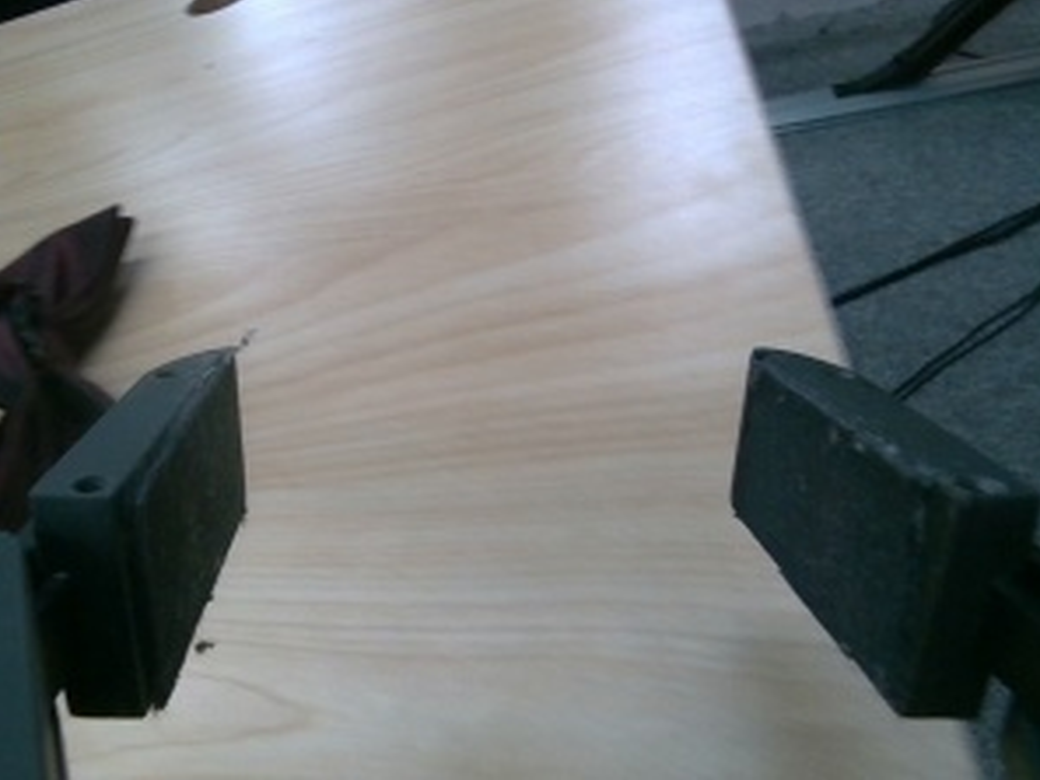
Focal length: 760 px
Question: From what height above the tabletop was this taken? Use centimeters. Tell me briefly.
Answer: The camera is at 13 cm.

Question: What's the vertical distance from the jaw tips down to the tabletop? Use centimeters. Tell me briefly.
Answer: I'd estimate 5 cm.

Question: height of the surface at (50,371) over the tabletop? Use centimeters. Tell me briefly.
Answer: Its height is 3 cm.

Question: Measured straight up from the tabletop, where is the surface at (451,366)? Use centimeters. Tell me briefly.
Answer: Its height is 0 cm.

